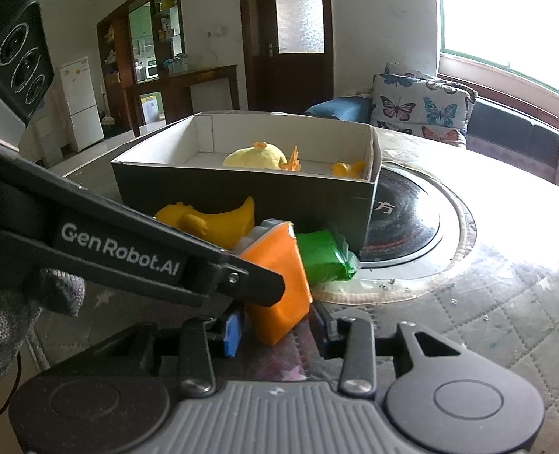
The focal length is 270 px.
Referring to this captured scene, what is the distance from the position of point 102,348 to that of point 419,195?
0.367 metres

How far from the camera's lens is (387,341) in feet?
0.269

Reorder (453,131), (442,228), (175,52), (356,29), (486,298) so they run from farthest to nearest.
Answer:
(175,52)
(356,29)
(453,131)
(442,228)
(486,298)

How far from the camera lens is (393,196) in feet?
1.081

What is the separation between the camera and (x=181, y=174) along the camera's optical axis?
0.242 m

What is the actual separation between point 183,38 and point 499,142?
10.103 feet

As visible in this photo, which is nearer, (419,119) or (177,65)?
(419,119)

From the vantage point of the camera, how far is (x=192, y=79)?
2.008 meters

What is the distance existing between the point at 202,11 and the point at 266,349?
3.058 metres

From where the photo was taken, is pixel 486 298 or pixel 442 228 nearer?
pixel 486 298

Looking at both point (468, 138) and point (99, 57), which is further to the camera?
point (99, 57)

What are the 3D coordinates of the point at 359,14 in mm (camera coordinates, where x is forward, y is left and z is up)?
(1484, -580, 1556)

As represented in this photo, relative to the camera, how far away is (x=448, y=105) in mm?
1249

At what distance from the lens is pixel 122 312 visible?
0.191 m

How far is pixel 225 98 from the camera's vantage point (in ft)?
8.353

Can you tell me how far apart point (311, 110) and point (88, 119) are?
3.729 meters

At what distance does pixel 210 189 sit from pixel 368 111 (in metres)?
1.583

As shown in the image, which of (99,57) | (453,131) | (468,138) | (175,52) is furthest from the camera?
(99,57)

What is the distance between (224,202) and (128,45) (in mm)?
4750

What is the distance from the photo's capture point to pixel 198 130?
0.420 m

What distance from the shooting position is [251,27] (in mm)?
2025

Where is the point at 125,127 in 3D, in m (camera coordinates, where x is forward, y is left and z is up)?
(3.622, 2.413, 1.596)

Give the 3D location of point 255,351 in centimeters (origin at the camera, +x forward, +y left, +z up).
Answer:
(16.6, 1.6, -8.1)
